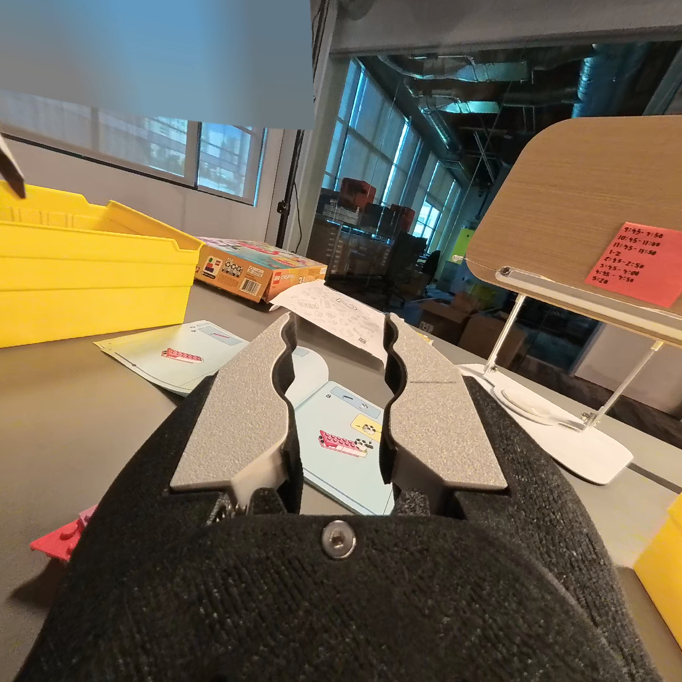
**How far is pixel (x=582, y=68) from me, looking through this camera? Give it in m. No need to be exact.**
2.8 metres

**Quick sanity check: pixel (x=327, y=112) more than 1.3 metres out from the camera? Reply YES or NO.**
YES

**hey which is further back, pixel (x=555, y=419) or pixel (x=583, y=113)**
pixel (x=583, y=113)

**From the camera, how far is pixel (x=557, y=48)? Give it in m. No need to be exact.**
2.5 metres

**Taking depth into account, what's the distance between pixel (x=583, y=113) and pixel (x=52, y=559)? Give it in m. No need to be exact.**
5.3 metres

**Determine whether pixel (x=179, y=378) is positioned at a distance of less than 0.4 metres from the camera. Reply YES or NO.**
YES

